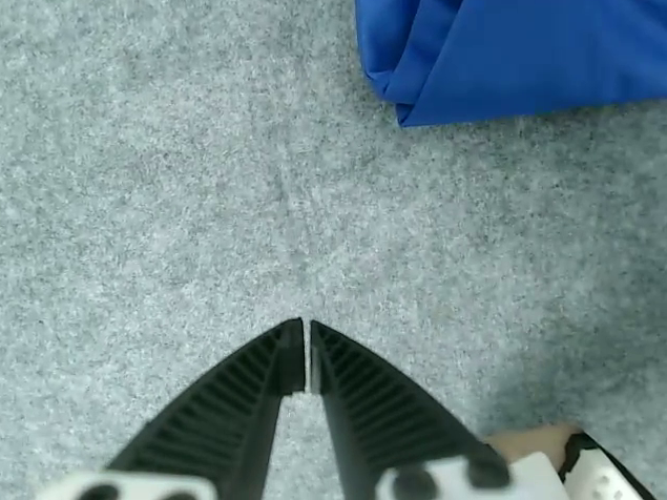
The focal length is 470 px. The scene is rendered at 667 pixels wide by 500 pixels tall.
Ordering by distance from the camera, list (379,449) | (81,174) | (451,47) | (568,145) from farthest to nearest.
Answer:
1. (81,174)
2. (568,145)
3. (451,47)
4. (379,449)

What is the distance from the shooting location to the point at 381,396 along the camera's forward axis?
0.323 ft

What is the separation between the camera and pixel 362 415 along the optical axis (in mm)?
94

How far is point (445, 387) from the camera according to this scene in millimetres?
241

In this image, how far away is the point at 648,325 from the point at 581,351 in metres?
0.033

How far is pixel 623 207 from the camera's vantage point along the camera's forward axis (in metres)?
0.213

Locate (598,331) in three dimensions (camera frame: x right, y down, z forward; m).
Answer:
(0.127, 0.039, 0.229)

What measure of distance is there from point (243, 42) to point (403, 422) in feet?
0.581

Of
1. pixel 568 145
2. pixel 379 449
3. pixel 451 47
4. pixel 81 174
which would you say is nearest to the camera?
pixel 379 449

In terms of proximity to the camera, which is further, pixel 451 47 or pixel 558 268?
pixel 558 268

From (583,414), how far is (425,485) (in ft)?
0.671

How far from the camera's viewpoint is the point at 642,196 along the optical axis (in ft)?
0.694

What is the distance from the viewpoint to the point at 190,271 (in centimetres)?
23.9

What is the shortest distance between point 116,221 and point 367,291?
5.09 inches

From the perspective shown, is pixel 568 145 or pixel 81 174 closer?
pixel 568 145

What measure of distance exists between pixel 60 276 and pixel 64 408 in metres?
0.079

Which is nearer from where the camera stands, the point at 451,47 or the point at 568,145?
the point at 451,47

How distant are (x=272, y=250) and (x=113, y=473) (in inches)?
6.29

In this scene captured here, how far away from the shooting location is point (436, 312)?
23.2 centimetres

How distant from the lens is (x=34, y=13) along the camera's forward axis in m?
0.214

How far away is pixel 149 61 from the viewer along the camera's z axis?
0.700ft

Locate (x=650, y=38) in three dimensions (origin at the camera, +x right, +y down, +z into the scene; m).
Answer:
(0.124, -0.083, 0.186)

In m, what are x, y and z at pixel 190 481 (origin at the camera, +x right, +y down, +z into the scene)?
(-0.022, 0.036, 0.073)
